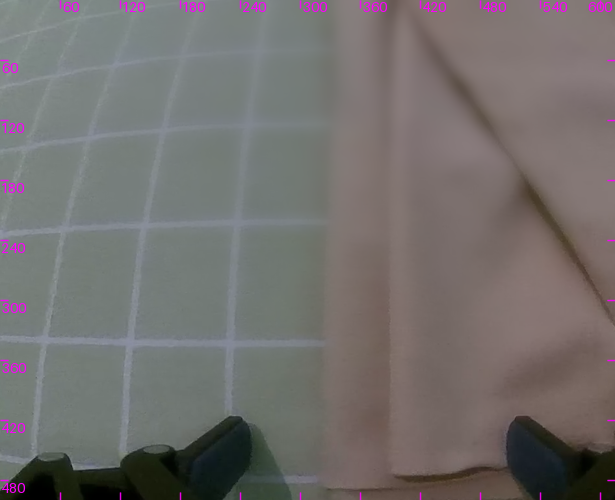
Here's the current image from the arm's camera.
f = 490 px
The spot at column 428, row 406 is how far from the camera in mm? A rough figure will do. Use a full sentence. From the viewpoint of this photo, the spot at column 428, row 406 is 122 mm away.
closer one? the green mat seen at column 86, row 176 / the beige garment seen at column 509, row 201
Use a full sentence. The green mat seen at column 86, row 176 and the beige garment seen at column 509, row 201 differ in depth, and the closer of them is the beige garment.
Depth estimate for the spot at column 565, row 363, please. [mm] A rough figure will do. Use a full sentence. The scene depth at the spot at column 565, row 363 is 125 mm.
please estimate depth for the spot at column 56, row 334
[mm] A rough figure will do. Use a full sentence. In this image, the depth of the spot at column 56, row 334 is roughly 150 mm.
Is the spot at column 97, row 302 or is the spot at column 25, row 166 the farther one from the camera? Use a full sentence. Depth comparison of the spot at column 97, row 302 and the spot at column 25, row 166: the farther is the spot at column 25, row 166.
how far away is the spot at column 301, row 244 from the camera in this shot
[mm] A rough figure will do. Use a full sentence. The camera sees the spot at column 301, row 244 at a depth of 158 mm.
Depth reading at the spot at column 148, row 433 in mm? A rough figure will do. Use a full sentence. Looking through the camera, the spot at column 148, row 433 is about 136 mm away.
